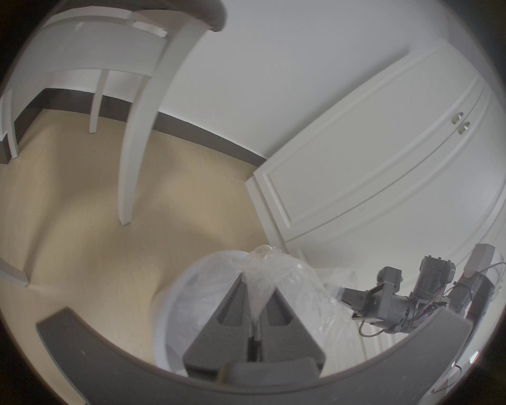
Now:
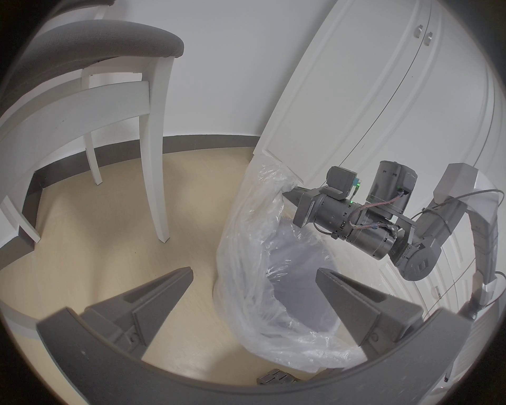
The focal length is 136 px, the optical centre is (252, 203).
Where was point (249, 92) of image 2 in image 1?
[275, 114]
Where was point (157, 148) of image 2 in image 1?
[147, 120]
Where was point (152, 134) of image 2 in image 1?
[146, 102]
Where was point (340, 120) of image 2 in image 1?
[350, 174]
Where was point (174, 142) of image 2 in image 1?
[182, 127]
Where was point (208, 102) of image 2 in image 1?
[232, 105]
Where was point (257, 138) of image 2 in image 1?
[263, 160]
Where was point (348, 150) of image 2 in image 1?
[346, 206]
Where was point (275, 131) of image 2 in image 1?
[283, 160]
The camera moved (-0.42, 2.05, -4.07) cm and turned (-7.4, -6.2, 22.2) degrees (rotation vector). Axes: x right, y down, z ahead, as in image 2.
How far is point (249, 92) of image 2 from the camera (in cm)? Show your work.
Match in image 1: (275, 114)
Lens distortion: too large to triangulate
Depth by eye ≈ 62.6 cm
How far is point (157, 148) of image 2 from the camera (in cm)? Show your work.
Match in image 1: (147, 120)
Lens distortion: too large to triangulate
Depth by eye ≈ 16.7 cm
